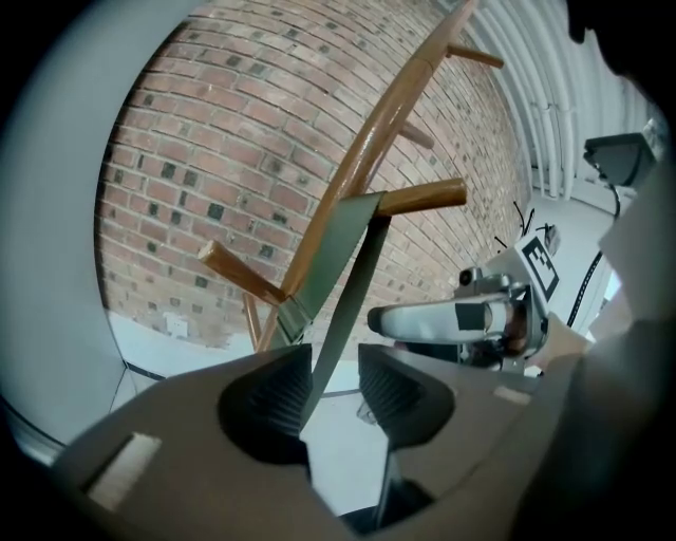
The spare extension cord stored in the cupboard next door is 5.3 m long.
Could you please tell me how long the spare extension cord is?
5.3 m
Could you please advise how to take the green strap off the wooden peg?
Grip it gently and slide it off the peg's free end
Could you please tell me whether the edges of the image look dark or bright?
Mostly dark, especially the corners
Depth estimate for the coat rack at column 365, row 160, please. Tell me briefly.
11.9 cm.
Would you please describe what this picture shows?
A wrist or gripper camera view shows black gripper fingers near a green strap hanging on a wooden rack with pegs, with a brick wall behind and another robotic gripper to the right.
